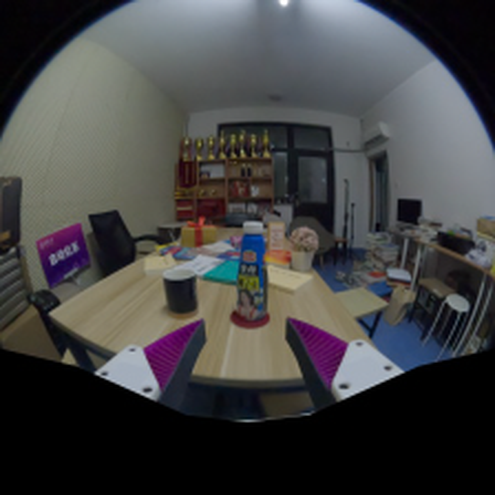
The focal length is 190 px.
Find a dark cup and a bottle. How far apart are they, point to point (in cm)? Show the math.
Dark cup: pixel (182, 290), depth ≈ 40.2 cm
Bottle: pixel (253, 275), depth ≈ 38.9 cm
Offset in the image plane ≈ 16.0 cm
Depth offset = 40.2 - 38.9 = 1.3 cm
Straight-line distance = sqrt(offset in the image plane^2 + depth offset^2) = sqrt(16.0^2 + 1.3^2) = 16.1 cm
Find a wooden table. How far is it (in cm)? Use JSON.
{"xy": [133, 310], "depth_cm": 41.7}
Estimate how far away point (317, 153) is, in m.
3.335
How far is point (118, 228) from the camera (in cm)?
156.6
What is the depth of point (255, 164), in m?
3.282
